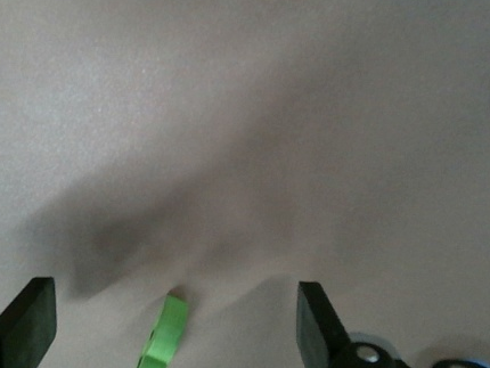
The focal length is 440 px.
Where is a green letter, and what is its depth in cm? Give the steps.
Pixel: (161, 348)
Edge pixels: (145, 342), (174, 354)
Span in the image = √((174 - 145)² + (354 - 342)²) = 31 px
Actual span ≈ 1.1 cm
Depth = focal length · actual span / span in the image = 440 · 1.1 / 31 = 15.6 cm
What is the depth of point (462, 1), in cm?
13.7
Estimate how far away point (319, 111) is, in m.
0.146
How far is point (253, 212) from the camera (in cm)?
15.4
